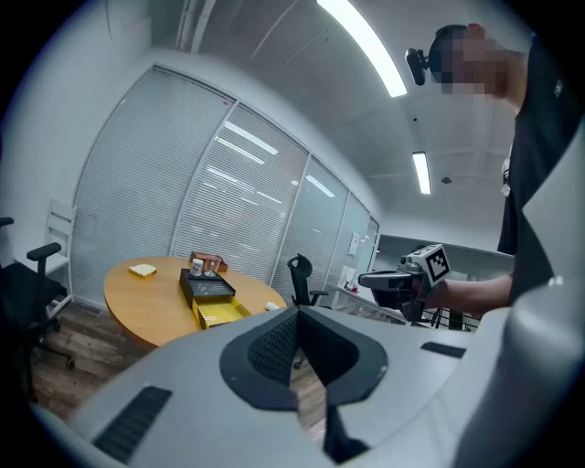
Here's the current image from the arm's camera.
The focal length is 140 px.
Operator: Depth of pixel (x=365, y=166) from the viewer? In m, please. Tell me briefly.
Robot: Pixel (x=365, y=166) appears at a camera distance of 2.85 m.
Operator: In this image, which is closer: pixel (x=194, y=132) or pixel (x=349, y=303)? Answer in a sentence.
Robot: Of pixel (x=194, y=132) and pixel (x=349, y=303), nearest the camera position is pixel (x=194, y=132).
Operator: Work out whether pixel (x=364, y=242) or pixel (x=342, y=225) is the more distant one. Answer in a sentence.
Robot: In terms of distance to the camera, between pixel (x=364, y=242) and pixel (x=342, y=225) the larger belongs to pixel (x=364, y=242).
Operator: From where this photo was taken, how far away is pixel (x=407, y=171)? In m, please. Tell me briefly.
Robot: The distance between the lens and pixel (x=407, y=171) is 2.59 m.
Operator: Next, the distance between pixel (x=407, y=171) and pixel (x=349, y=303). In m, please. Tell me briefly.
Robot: Pixel (x=407, y=171) and pixel (x=349, y=303) are 3.58 m apart.
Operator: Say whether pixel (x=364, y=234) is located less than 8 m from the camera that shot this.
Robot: Yes.
